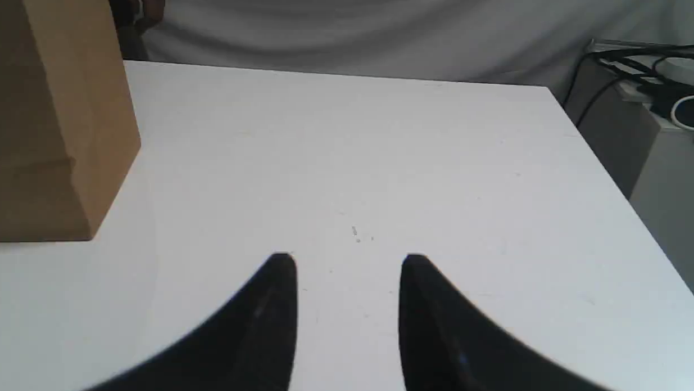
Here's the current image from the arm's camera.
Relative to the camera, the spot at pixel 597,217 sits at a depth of 18.0 inches.
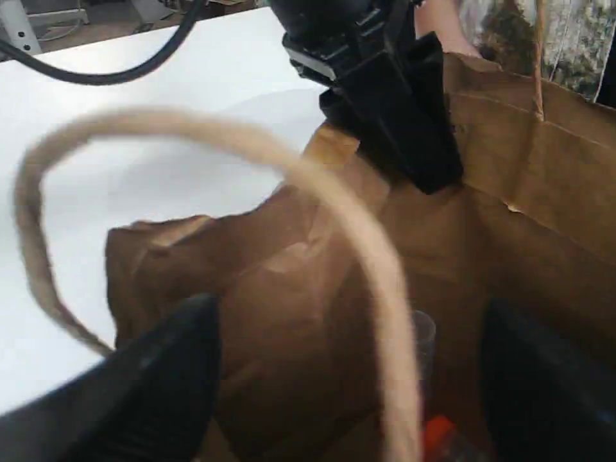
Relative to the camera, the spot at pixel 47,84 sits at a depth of 33.0 inches.
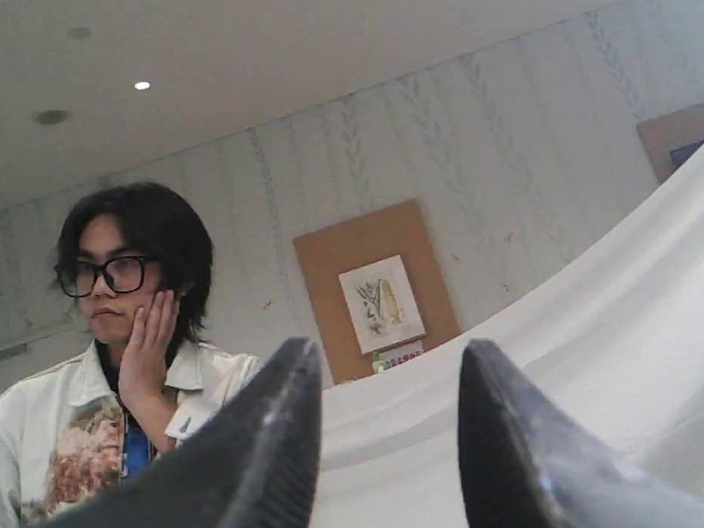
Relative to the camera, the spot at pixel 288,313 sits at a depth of 202.5 inches.
